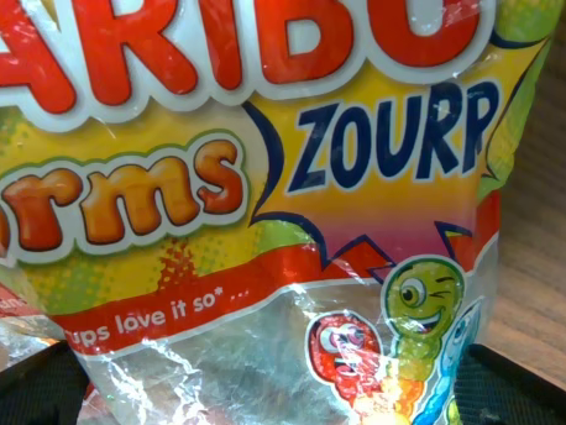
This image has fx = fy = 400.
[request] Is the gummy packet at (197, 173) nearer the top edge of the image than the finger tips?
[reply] yes
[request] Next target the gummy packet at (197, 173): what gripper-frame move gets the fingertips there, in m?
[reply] left: 0.010m, up: 0.051m, back: 0.010m
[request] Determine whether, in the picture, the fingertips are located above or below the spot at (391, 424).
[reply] above
